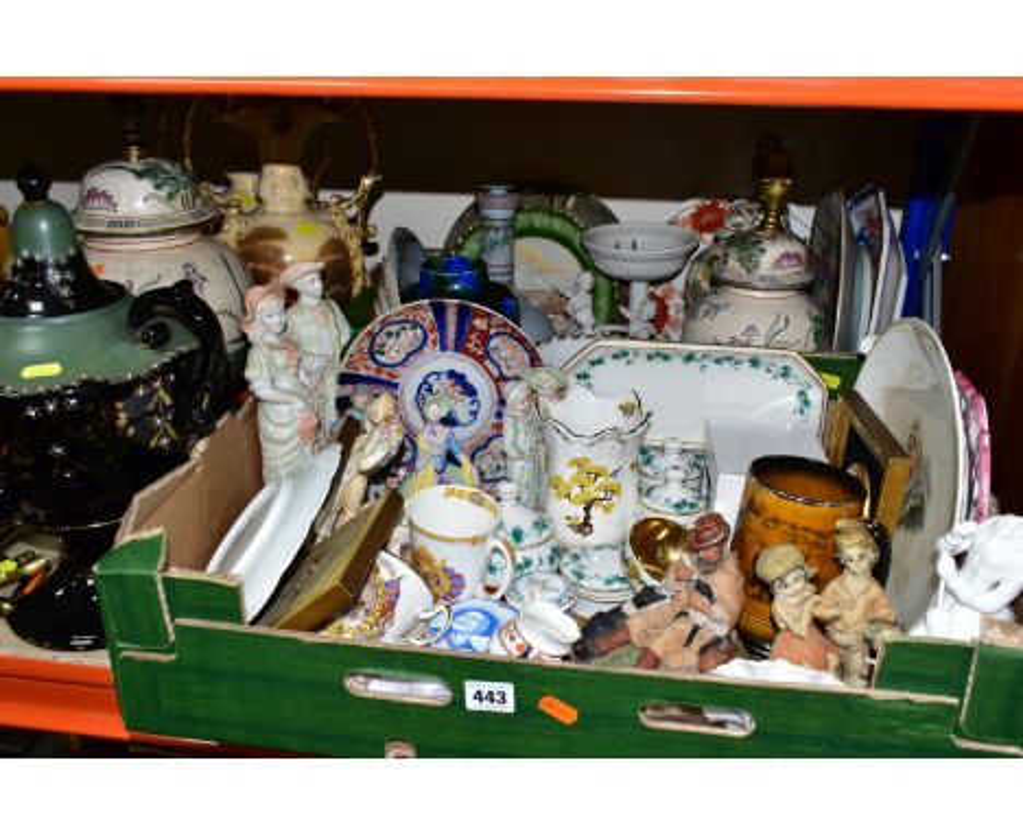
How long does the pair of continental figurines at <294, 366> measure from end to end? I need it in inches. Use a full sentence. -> The length of the pair of continental figurines at <294, 366> is about 6.9 inches.
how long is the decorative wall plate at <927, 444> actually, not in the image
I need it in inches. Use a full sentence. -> The maximum extent of the decorative wall plate at <927, 444> is roughly 9.2 inches.
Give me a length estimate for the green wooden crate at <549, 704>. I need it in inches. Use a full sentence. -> Lengthwise, the green wooden crate at <549, 704> comes in at around 25.0 inches.
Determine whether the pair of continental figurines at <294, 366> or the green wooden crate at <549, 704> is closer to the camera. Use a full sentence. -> In the depth comparison of the pair of continental figurines at <294, 366> and the green wooden crate at <549, 704>, the closer one is the green wooden crate.
